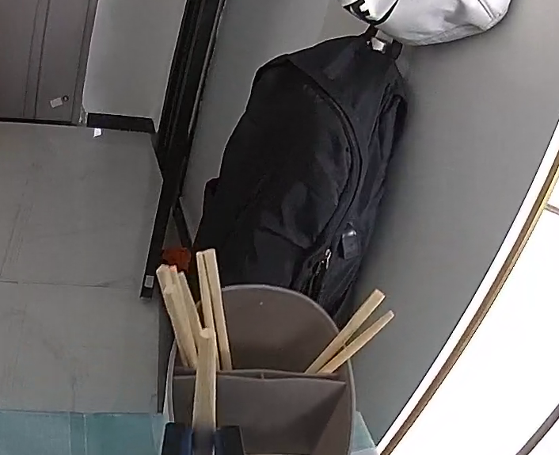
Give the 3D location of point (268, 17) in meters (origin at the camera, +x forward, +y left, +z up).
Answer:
(1.048, 0.010, 0.484)

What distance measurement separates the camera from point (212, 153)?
1.335 metres

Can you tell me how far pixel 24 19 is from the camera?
2.011 metres

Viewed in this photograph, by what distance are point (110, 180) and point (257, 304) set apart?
5.474ft

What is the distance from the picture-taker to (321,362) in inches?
11.39

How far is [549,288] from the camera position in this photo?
1.576ft

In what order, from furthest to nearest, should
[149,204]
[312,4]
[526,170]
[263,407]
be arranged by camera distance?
[149,204] > [312,4] > [526,170] > [263,407]

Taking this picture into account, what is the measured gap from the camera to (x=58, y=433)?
0.336 metres

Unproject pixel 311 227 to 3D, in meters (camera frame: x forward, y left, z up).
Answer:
(0.517, -0.034, 0.000)

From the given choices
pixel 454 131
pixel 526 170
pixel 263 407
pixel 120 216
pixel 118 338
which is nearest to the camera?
pixel 263 407

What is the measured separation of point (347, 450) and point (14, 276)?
3.730 feet

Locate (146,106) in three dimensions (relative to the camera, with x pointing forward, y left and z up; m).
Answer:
(2.428, 0.666, 0.646)

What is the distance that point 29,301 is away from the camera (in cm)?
106.6

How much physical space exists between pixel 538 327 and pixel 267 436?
0.392 m

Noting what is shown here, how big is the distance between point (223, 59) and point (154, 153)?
97.3cm

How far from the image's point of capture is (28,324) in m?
0.994

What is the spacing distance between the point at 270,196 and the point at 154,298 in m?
0.787

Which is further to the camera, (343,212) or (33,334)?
(33,334)

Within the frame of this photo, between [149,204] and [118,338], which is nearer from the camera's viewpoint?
[118,338]

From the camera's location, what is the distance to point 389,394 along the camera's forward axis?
1.737 feet

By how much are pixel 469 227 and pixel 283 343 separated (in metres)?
0.255

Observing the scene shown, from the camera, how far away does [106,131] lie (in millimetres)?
2340

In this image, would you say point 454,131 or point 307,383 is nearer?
point 307,383
